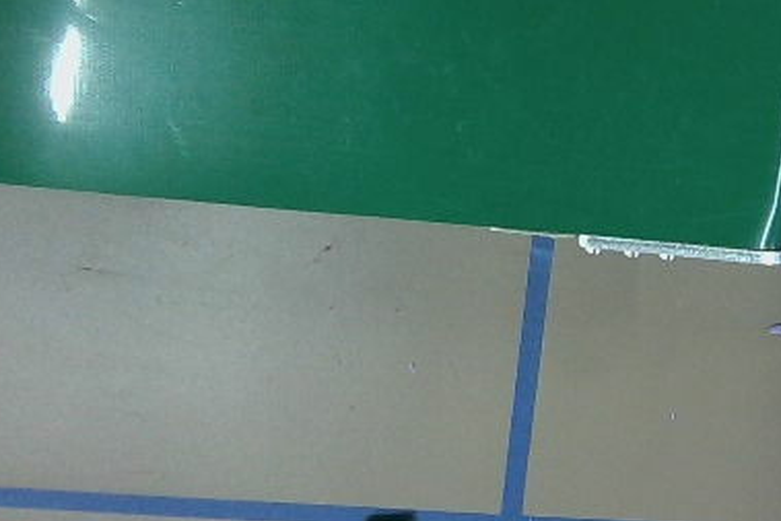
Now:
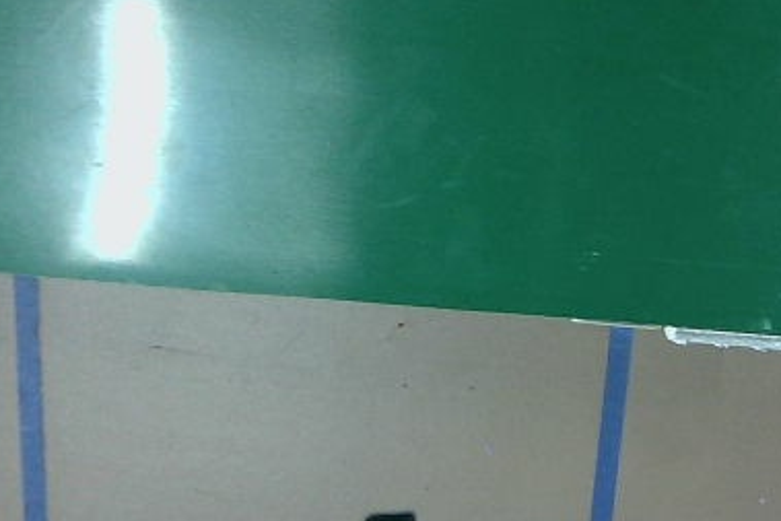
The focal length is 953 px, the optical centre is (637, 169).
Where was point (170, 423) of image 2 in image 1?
[98, 343]
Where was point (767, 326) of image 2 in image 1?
[674, 233]
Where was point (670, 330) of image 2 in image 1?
[584, 238]
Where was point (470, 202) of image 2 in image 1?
[398, 112]
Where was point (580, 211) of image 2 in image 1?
[501, 122]
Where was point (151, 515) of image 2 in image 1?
[78, 435]
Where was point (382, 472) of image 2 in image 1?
[309, 391]
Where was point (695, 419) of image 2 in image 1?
[612, 339]
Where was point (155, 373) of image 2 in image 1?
[84, 293]
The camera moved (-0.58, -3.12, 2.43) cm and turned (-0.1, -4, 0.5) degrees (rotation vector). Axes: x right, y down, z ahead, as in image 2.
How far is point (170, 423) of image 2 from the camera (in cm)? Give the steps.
In image 1: (98, 343)
Lens distortion: small
Corrected for the turn = (98, 343) rotated by (0.1, 4, -0.5) degrees = (184, 339)
Shift in y = 339 − 423 = -84 px
Pixels from centre = 339 − 169 = 170 px
Depth = (focal length × move down − pixels from centre × move ahead) ÷ shift = (953 × (-3.12) − 170 × 2.43) ÷ (-84) = (-2973.36 − 413.1) ÷ (-84) = -3386.46 ÷ (-84) = 40.3 cm
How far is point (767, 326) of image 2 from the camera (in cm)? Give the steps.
In image 1: (674, 233)
Lens distortion: small
Corrected for the turn = (674, 233) rotated by (0.1, 4, -0.5) degrees = (741, 231)
Shift in y = 231 − 326 = -95 px
Pixels from centre = 231 − 169 = 62 px
Depth = (focal length × move down − pixels from centre × move ahead) ÷ shift = (953 × (-3.12) − 62 × 2.43) ÷ (-95) = (-2973.36 − 150.66) ÷ (-95) = -3124.02 ÷ (-95) = 32.9 cm
